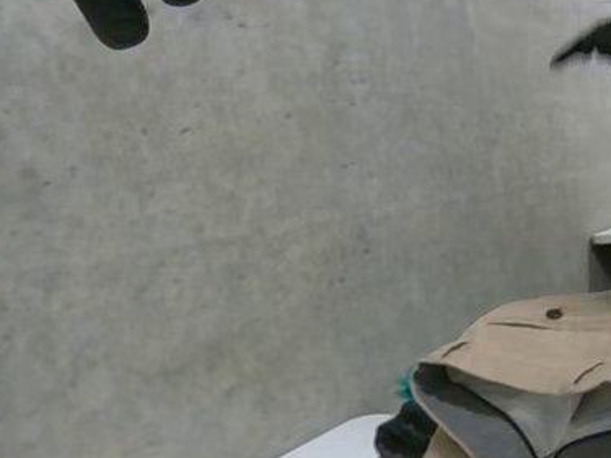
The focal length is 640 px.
[request] Which is further off, the spot at pixel column 400, row 403 or the beige garment at column 584, row 406?
[reply] spot at pixel column 400, row 403
[request] the spot at pixel column 297, row 8 further from lens than the spot at pixel column 558, row 154
Reply YES or NO.
[reply] NO.
[request] How far is the spot at pixel column 25, row 100 from me, looking through this camera (mm)? Leave out the unit.
[reply] 691
